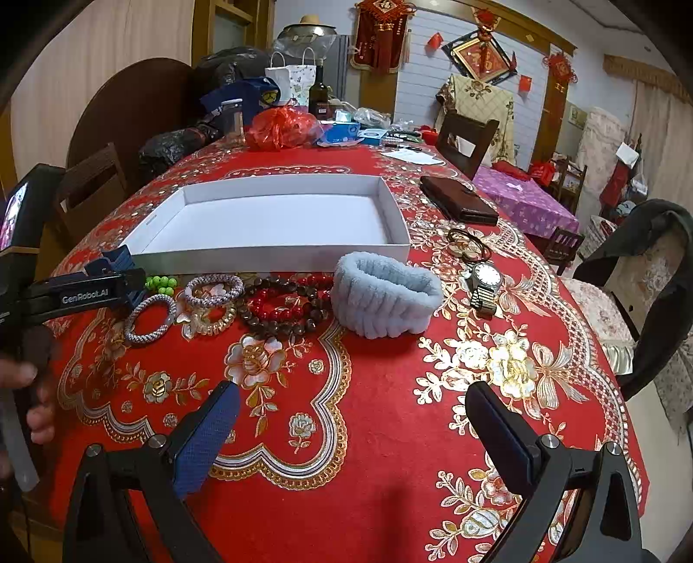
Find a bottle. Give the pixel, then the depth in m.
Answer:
(318, 93), 0.773 m

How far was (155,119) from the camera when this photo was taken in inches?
30.80

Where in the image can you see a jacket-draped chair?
(646,269)

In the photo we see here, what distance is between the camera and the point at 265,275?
0.814ft

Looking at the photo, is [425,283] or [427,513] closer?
[427,513]

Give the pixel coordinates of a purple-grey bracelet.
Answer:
(215, 290)

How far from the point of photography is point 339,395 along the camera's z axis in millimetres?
167

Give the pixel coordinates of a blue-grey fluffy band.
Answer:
(386,299)

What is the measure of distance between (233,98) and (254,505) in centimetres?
106.5

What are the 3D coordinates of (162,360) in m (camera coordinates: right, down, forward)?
(-0.148, 0.042, 0.172)

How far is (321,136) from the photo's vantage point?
0.649 m

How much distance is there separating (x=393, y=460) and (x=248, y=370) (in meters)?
0.113

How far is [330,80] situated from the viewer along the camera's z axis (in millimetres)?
1417

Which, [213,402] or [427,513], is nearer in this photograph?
[213,402]

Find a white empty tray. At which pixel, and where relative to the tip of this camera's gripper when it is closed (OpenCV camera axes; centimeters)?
(277, 256), offset (-6.5, -8.3, 10.5)

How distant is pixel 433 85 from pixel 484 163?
98.9cm

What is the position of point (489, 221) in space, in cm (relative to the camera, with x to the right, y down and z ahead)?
(22.1, -13.4, 36.2)

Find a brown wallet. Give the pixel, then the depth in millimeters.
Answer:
(459, 202), 370 millimeters

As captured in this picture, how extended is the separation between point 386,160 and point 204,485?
69.0cm

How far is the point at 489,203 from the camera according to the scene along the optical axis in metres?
0.443

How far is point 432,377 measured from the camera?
7.02 inches

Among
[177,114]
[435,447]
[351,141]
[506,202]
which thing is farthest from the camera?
[506,202]

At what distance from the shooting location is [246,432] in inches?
5.65
